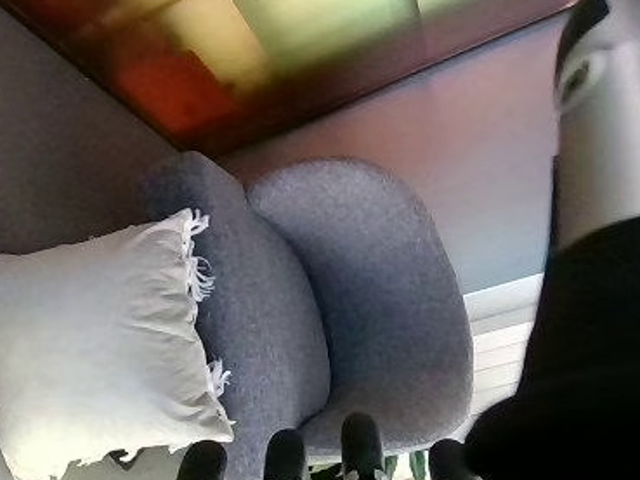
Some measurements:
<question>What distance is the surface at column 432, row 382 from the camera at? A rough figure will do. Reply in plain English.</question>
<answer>Looks like 1.3 m.</answer>
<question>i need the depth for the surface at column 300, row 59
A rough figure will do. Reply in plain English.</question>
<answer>Its depth is about 1.7 m.</answer>
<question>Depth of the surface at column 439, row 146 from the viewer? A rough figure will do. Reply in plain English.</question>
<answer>Approximately 1.7 m.</answer>
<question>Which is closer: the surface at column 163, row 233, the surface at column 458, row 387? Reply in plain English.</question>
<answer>The surface at column 163, row 233 is nearer the lens.</answer>
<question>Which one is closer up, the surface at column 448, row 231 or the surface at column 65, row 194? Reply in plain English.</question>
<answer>The surface at column 65, row 194, by the look of it.</answer>
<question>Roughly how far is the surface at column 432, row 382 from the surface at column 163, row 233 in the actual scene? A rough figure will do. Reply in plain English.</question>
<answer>0.8 m or so.</answer>
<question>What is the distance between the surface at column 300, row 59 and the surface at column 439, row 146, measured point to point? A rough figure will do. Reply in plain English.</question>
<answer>I'd say 0.5 m.</answer>
